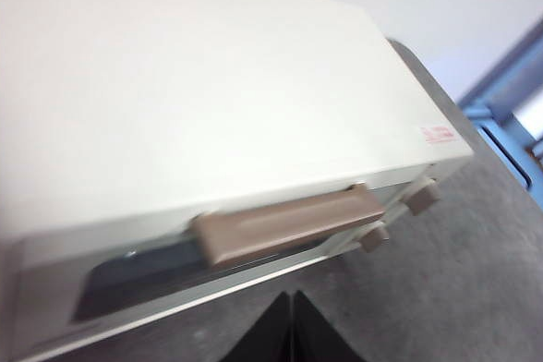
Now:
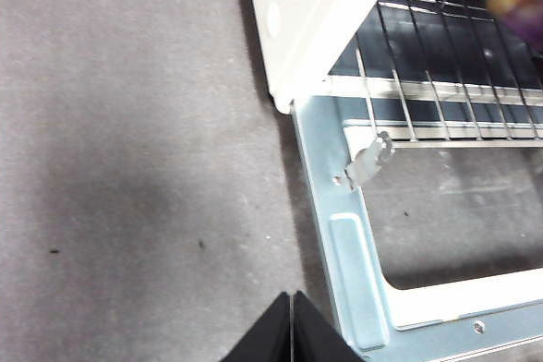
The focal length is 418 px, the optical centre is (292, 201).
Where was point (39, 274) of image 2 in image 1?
out of view
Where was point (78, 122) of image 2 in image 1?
out of view
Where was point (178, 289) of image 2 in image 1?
out of view
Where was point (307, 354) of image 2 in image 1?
on the gripper
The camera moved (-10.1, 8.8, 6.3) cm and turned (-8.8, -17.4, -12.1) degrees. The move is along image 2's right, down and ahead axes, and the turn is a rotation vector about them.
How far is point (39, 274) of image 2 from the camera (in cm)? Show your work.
Same point in image 1: out of view, so can't triangulate
Depth ≈ 21.0 cm
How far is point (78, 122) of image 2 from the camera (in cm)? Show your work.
Same point in image 1: out of view, so can't triangulate
Depth ≈ 24.5 cm
